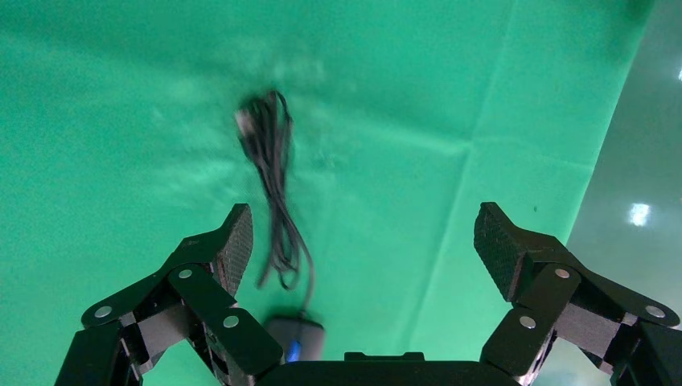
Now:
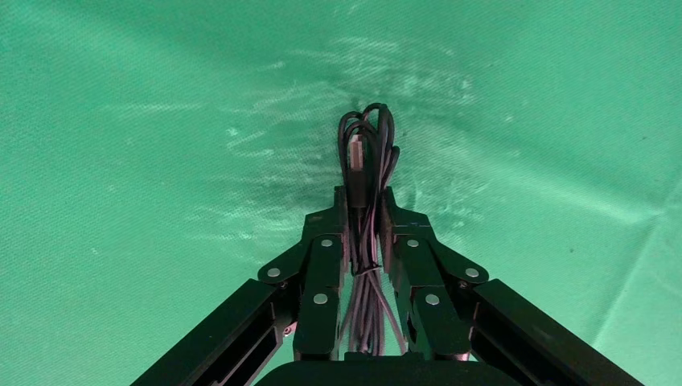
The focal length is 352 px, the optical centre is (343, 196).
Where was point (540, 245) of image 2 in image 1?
[392, 174]
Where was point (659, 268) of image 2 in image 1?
[477, 182]
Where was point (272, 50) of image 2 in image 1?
[177, 53]
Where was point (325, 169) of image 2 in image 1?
[230, 136]
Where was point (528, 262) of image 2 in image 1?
[386, 187]
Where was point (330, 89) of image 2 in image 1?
[224, 78]
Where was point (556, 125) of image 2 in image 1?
[387, 90]
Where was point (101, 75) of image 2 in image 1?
[50, 80]
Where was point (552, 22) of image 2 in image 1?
[372, 20]
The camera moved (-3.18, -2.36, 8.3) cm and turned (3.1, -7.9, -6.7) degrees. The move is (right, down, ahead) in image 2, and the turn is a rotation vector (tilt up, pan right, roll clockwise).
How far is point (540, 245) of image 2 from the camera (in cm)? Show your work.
Same point in image 1: (392, 174)
Lens distortion: small
Corrected for the turn = (392, 174) rotated by (-3.1, 7.9, 6.7) degrees = (444, 202)
Shift in x = 444 - 540 = -96 px
Pixels from centre = 444 - 343 = 101 px
Depth = (focal length × move right - pixels from centre × move ahead) / shift = (352 × (-3.18) - 101 × 8.3) / (-96) = (-1119.36 - 838.3) / (-96) = -1957.66 / (-96) = 20.4 cm
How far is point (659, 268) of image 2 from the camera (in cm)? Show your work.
Same point in image 1: (477, 182)
Lens distortion: small
Corrected for the turn = (477, 182) rotated by (-3.1, 7.9, 6.7) degrees = (536, 220)
Shift in x = 536 - 659 = -123 px
Pixels from centre = 536 - 343 = 193 px
Depth = (focal length × move right - pixels from centre × move ahead) / shift = (352 × (-3.18) - 193 × 8.3) / (-123) = (-1119.36 - 1601.9) / (-123) = -2721.26 / (-123) = 22.1 cm
